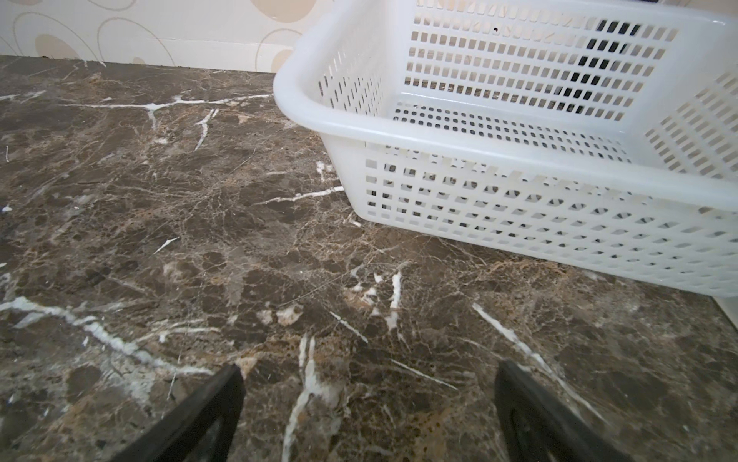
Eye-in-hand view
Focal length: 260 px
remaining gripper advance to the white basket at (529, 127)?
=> 259 millimeters along the approach axis.
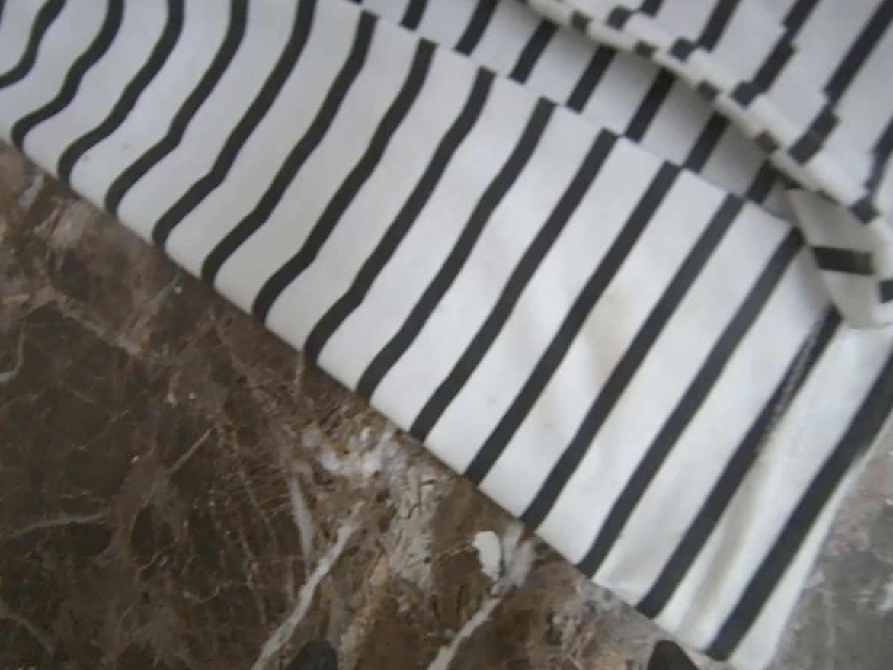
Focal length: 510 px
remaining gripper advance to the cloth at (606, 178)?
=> 87 millimeters along the approach axis.
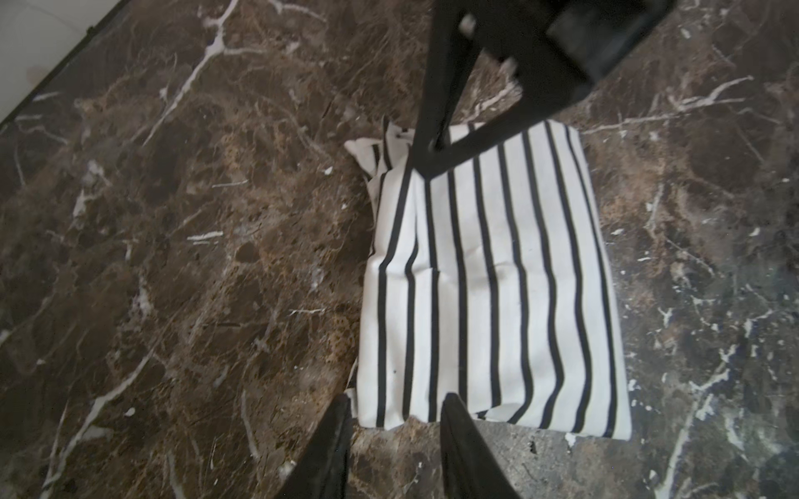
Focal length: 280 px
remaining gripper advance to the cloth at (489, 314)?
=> 83 millimeters along the approach axis.
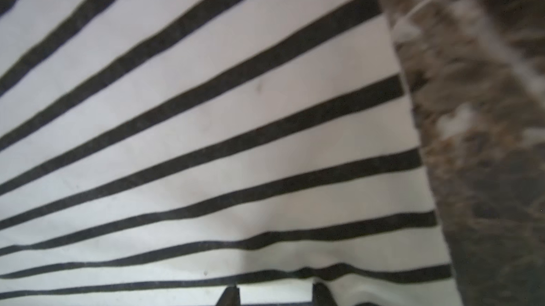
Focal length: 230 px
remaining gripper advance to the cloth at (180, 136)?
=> 15 millimeters along the approach axis.
